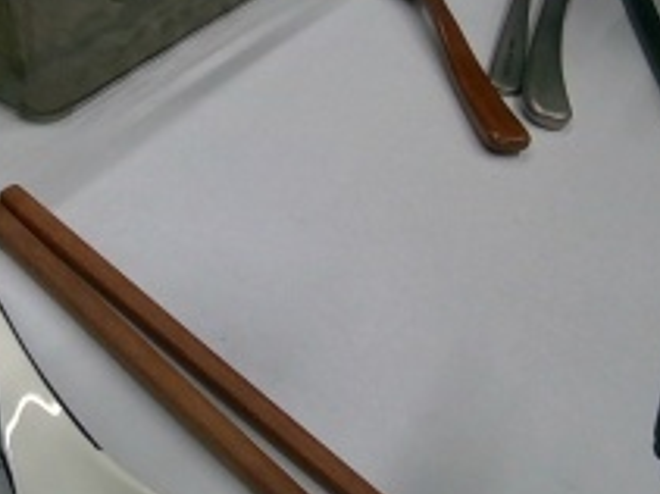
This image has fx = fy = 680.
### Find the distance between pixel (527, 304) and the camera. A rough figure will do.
197 millimeters.

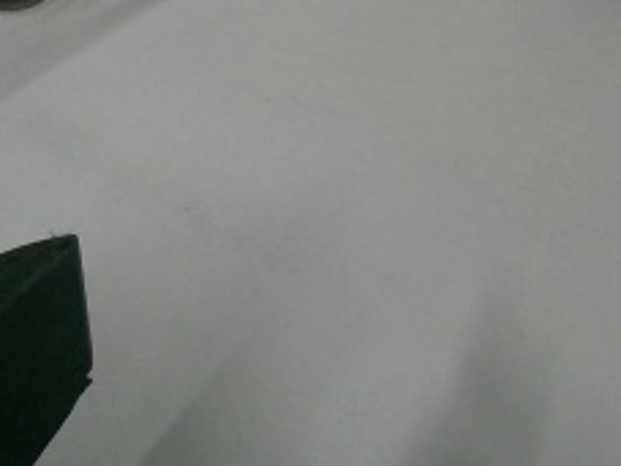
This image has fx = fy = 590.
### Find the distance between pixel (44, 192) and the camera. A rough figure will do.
150 millimeters.

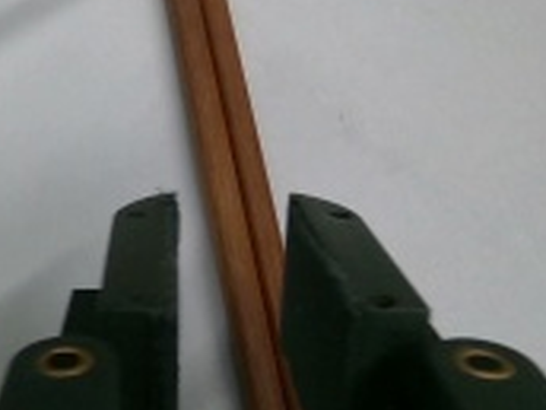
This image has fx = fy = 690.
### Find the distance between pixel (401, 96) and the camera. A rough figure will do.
179 millimeters.

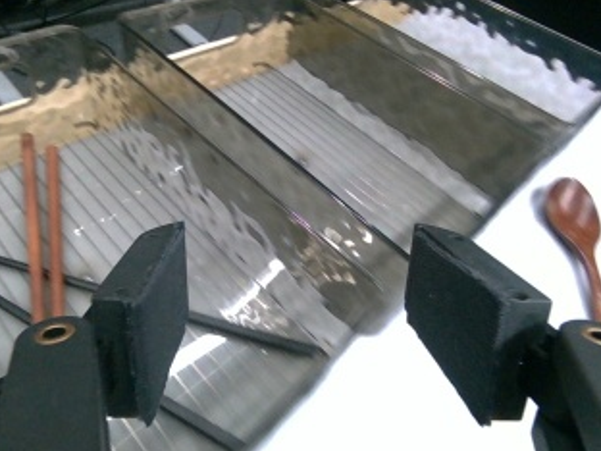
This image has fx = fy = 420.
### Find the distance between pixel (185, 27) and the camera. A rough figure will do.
322 millimeters.

